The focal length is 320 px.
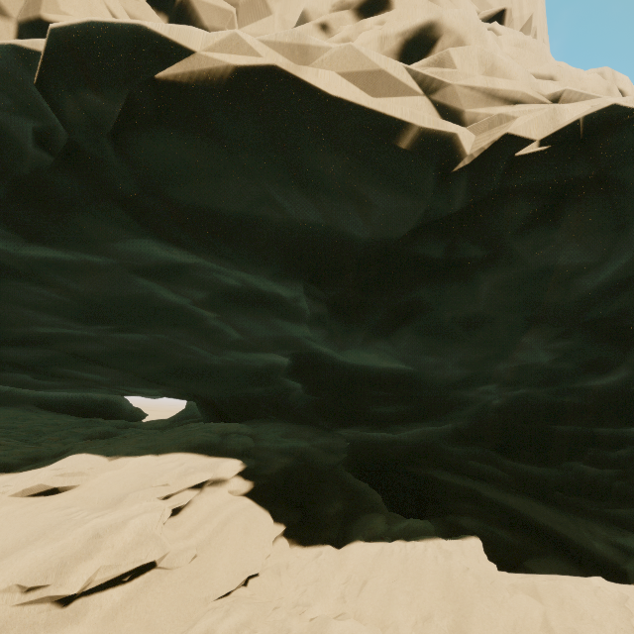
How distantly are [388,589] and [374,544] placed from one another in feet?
3.64

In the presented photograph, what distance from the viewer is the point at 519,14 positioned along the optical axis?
15.9 m

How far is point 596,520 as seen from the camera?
36.1 ft

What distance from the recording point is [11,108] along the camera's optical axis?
4.26m

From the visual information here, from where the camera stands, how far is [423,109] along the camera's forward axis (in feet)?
16.9

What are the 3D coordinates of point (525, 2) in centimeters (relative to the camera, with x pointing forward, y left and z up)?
(1605, -1056, 1592)

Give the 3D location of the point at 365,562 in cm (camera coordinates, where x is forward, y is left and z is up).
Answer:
(558, -85, -432)

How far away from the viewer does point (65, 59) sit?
3.72m

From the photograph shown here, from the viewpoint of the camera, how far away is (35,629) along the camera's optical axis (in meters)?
3.46

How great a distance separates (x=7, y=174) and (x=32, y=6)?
28.7ft

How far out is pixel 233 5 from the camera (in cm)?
1320

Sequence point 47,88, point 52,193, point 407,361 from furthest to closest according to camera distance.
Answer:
1. point 407,361
2. point 52,193
3. point 47,88

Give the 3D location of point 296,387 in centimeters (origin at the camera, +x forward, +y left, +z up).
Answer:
(1213, 78, -271)

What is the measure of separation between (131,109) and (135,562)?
575cm

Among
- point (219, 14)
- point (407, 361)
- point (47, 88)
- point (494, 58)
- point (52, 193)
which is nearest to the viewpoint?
point (47, 88)

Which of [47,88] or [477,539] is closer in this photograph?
[47,88]

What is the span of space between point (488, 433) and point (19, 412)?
1856 cm

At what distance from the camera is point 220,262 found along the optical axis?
20.1 feet

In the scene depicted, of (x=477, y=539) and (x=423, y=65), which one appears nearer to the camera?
(x=423, y=65)

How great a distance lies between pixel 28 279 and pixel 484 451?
14126 millimetres

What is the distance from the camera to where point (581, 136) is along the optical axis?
13.4 feet

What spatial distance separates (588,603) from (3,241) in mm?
10278

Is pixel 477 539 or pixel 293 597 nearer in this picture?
pixel 293 597
